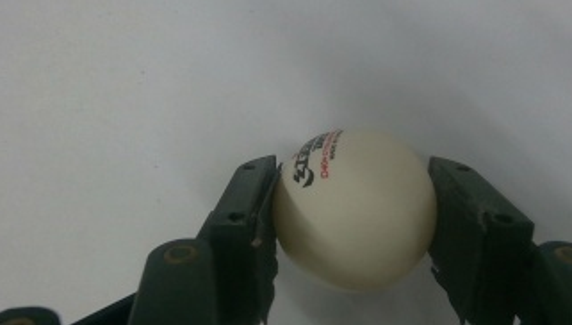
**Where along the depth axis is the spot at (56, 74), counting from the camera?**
That's 14.0 cm.

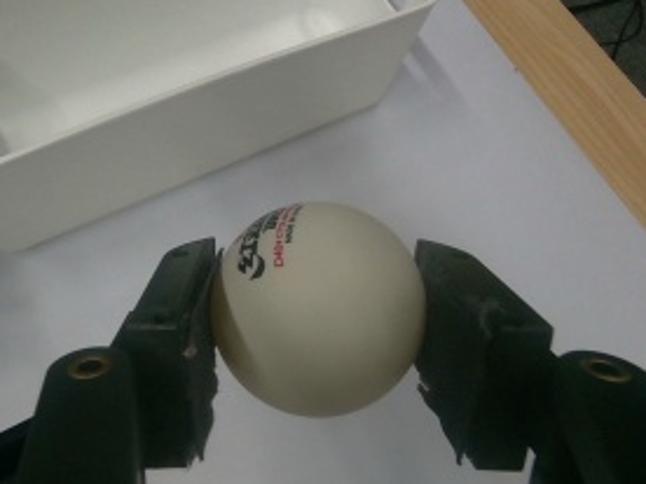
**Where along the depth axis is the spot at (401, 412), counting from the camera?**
That's 28.0 cm.

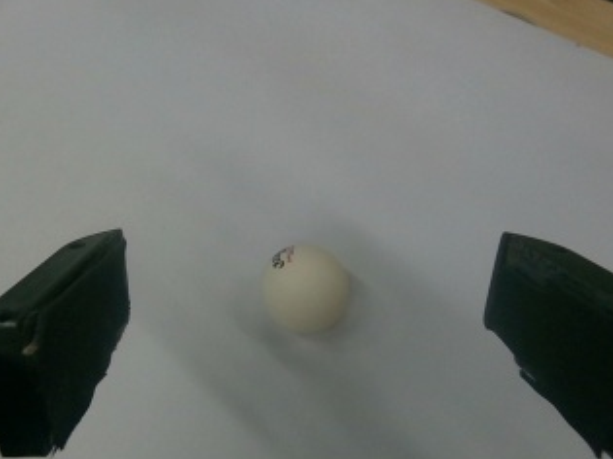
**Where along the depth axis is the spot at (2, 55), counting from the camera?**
That's 27.9 cm.

